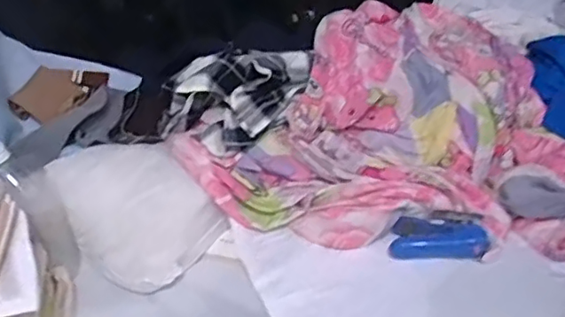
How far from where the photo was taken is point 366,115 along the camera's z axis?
2.906 ft

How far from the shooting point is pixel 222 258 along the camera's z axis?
0.803m

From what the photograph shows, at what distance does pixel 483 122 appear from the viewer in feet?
2.834

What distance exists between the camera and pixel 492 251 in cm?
76.7

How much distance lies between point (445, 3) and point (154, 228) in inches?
24.22

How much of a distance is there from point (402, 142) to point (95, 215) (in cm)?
44.7

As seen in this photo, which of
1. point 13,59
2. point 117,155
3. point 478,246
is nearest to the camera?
point 478,246

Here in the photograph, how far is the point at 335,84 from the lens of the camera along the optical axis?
88.2 cm

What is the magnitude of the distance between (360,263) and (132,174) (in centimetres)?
33.4

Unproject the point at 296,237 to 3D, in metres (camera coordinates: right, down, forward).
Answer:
(0.018, 0.105, 0.811)

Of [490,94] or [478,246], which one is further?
[490,94]

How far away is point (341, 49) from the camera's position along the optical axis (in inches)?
35.90

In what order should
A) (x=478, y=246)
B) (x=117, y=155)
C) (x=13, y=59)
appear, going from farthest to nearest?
(x=13, y=59), (x=117, y=155), (x=478, y=246)

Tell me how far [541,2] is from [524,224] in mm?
483

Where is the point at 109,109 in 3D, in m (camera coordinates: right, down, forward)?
(-0.263, -0.076, 0.881)

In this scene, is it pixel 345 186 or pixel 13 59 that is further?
pixel 13 59

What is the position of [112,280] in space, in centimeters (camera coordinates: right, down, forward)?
(-22.1, 15.6, 77.3)

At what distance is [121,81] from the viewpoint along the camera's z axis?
92.3 centimetres

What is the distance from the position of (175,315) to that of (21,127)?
15.41 inches

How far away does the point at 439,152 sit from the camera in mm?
875

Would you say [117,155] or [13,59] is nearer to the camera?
[117,155]

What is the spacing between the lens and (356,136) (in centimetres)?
88.6

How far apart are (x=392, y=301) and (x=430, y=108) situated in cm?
29.9
